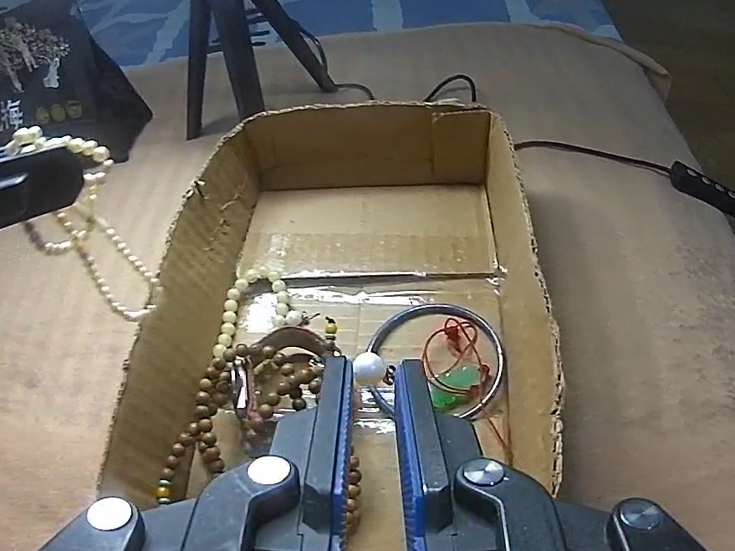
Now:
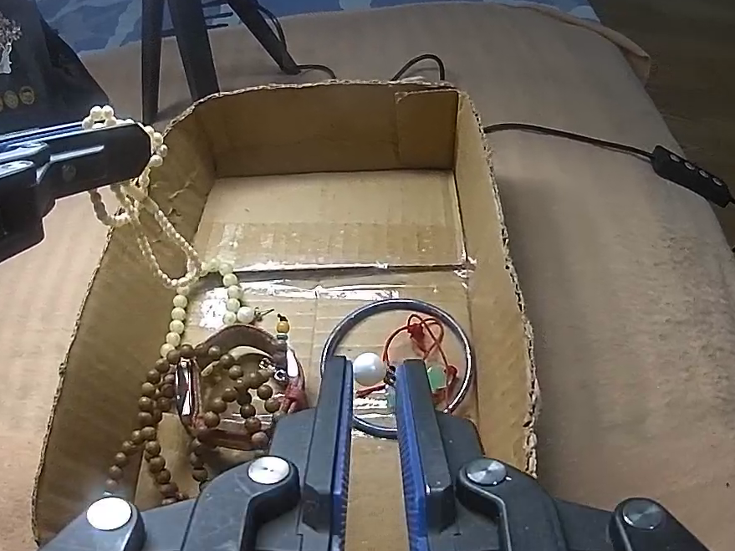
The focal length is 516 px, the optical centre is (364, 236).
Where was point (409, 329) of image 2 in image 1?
[446, 332]
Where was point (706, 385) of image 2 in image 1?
[719, 385]
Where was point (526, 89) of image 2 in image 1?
[552, 107]
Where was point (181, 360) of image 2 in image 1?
[237, 358]
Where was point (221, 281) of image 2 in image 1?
[269, 287]
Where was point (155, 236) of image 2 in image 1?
[207, 244]
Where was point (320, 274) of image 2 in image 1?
[363, 281]
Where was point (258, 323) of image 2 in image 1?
[306, 325]
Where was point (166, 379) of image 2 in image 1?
[222, 375]
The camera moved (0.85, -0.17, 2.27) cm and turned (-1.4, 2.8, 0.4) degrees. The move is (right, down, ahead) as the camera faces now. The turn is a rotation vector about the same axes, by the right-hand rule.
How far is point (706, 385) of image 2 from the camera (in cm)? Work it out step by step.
Same point in image 1: (719, 385)
Lens distortion: too large to triangulate
Depth ≈ 21.6 cm
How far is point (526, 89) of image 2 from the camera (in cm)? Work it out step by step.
Same point in image 1: (552, 107)
Lens distortion: too large to triangulate
Depth ≈ 37.7 cm
